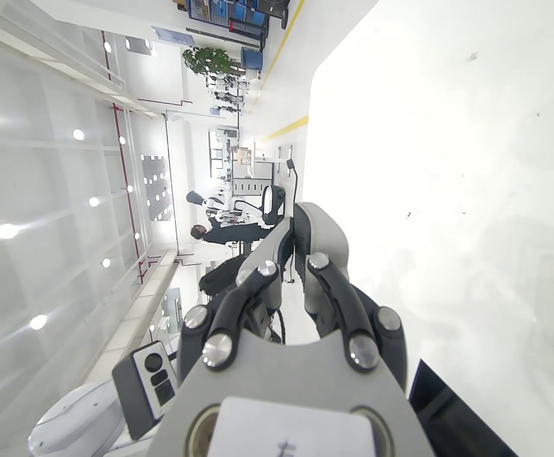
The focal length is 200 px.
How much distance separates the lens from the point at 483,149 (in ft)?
0.72

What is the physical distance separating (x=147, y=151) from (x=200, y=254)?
370.8 centimetres

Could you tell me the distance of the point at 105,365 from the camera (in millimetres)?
4307

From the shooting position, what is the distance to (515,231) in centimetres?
19.5

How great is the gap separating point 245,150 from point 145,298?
18.379ft

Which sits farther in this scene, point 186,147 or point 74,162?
point 186,147

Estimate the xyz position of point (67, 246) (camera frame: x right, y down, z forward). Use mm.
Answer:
(-4866, 693, 4140)

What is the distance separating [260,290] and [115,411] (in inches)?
24.54

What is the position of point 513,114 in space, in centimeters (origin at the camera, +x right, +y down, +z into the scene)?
(22.1, -10.0, 19.4)

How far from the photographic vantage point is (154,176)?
6.28 meters

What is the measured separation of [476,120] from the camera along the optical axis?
0.22 meters

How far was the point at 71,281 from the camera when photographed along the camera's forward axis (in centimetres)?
417.0

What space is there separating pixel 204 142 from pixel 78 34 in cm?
316.6

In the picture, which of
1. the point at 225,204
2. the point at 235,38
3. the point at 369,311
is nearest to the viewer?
the point at 369,311

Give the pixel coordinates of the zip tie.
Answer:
[296,184]

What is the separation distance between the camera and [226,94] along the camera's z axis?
5.49 m

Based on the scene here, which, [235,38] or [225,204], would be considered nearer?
[225,204]

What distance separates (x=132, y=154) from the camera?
5.96 meters
